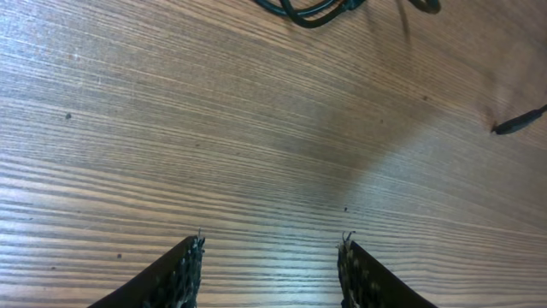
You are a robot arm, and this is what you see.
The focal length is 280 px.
Q: Estimate how far from the lens the point at (450, 121) is.
A: approx. 0.301 m
Q: Which sits closer to the camera, the point at (272, 89) or the point at (166, 274), in this frame?
A: the point at (166, 274)
Q: If you measured straight from the point at (272, 89) to the point at (126, 82) with a ruler, what would you get?
A: approx. 0.105 m
Q: distance the point at (135, 50) and the point at (166, 274)
A: approx. 0.168 m
Q: How far is it from the point at (450, 121) over to the point at (307, 71)?
A: approx. 0.183 m
Q: What's the camera depth reading for the point at (135, 50)?
A: approx. 0.184 m
Q: Range to the point at (483, 149)?
A: approx. 0.331 m
Q: Of the point at (126, 82) and the point at (307, 71), which one is farther from the camera?
A: the point at (307, 71)
